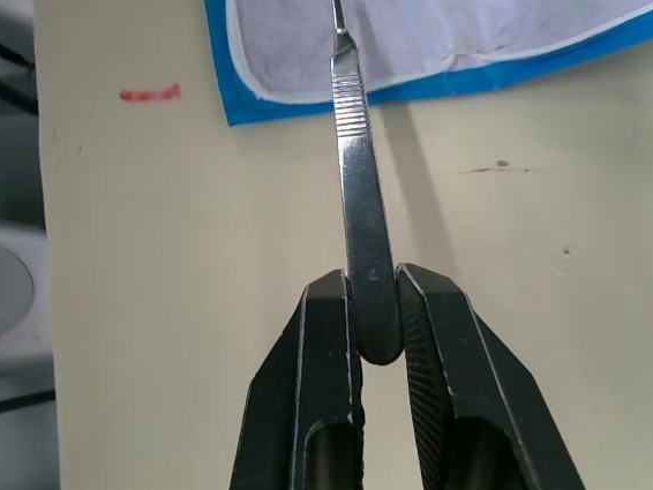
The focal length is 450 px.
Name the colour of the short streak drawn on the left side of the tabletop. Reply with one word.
Red
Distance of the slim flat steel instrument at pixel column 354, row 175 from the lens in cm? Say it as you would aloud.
ten centimetres
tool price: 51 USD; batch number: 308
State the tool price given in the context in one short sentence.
The tool price is 51 USD.
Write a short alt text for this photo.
A robot gripper with a slim metal tool handle between its jaws above a cream tabletop.
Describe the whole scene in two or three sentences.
A black two-jawed gripper reaches in from the bottom of the view, with the rounded end of a shiny metal handle between its jaws. The handle extends over a cream-coloured surface towards a pale pad with a blue border. The surface has a short red mark on the left and a few dark smudges on the right.
